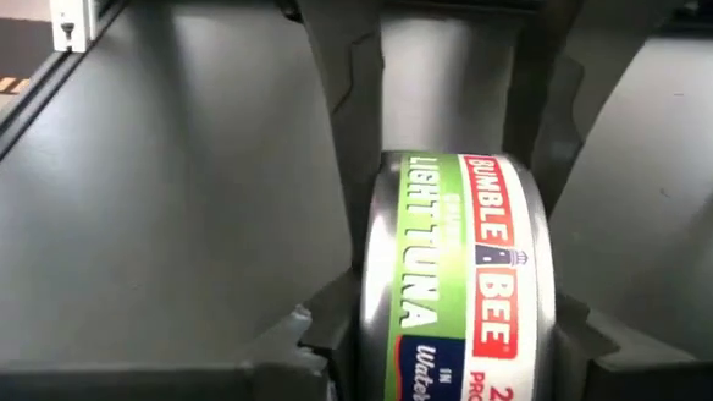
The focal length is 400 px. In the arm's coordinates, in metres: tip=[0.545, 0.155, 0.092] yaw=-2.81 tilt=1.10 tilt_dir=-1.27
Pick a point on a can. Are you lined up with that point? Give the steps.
Can: pixel (459, 295)
Where the gripper would land, going straight down: (426, 274)
Gap right in the picture ≈ 0.001 m
Gap up in the picture ≈ -0.022 m
Picture right, in the arm's axes = (cos(yaw), sin(yaw)) = (cos(-2.81), sin(-2.81)) = (-0.946, -0.326)
Picture up, in the arm's axes = (-sin(yaw), cos(yaw)) = (0.326, -0.946)
Move = gap right · picture right + gap up · picture up = 0.001 · (-0.946, -0.326) + (-0.022) · (0.326, -0.946) = (-0.008, 0.020) m
New position = tip + move = (0.545, 0.155) + (-0.008, 0.020) = (0.537, 0.175) m
Length of the move = √((-0.008)² + 0.020²) = 0.022 m
Lined up (within 0.02 m)? 0.022 ≥ 0.02, so no
